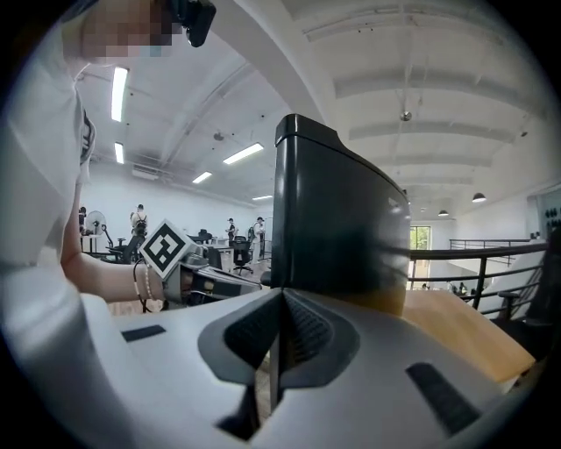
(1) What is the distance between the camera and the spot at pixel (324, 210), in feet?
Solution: 0.4
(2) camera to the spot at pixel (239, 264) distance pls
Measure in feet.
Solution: 10.5
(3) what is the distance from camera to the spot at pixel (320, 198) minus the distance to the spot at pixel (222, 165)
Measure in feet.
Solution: -14.5
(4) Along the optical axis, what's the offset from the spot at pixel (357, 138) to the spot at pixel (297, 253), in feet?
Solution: -9.2
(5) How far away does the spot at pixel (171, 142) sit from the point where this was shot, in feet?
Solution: 8.6
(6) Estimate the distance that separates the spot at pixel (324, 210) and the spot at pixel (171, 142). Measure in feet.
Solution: 14.9
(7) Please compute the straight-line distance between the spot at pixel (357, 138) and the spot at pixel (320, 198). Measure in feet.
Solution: 13.5
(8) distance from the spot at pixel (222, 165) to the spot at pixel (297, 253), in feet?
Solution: 18.0
